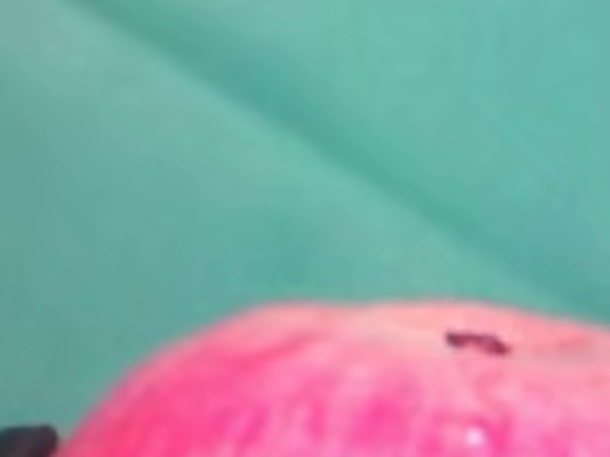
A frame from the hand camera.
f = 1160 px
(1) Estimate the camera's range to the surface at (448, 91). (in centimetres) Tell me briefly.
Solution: Around 14.6 cm.
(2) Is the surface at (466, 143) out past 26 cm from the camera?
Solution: no
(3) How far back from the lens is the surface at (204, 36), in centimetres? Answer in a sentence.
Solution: It's about 15.1 cm away.
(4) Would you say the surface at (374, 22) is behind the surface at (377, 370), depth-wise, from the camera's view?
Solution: yes
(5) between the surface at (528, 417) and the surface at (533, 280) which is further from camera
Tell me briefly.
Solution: Looks like the surface at (533, 280).
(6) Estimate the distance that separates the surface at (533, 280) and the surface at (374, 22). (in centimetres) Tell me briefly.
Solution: Estimated: 3.8 cm.
